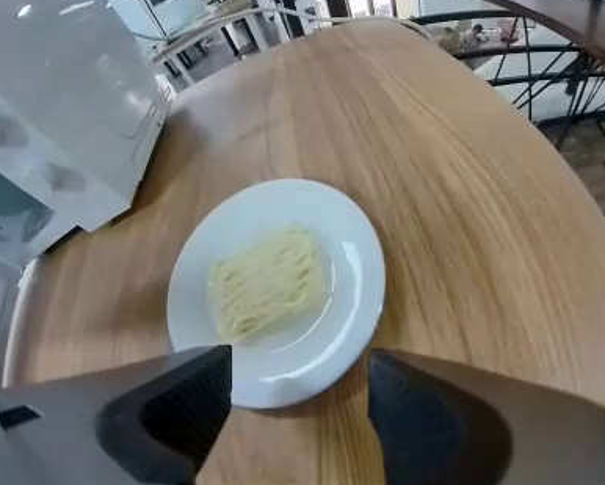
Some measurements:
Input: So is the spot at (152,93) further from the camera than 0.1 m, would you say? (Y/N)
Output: Y
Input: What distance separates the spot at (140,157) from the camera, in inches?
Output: 10.3 in
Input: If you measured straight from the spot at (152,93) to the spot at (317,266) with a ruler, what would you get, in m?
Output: 0.397 m
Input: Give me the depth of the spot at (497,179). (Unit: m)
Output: 0.136 m
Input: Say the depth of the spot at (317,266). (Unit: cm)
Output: 14.3 cm
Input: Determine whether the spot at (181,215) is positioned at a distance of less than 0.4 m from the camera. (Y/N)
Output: Y
